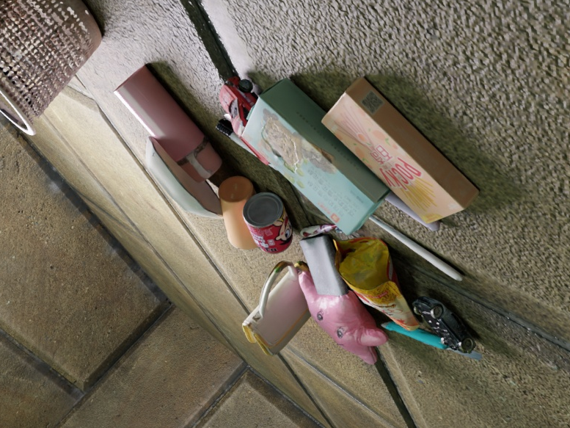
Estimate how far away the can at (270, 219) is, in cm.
108.4
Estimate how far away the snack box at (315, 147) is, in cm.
74.0
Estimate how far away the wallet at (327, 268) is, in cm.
107.1
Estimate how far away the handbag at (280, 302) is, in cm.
122.9
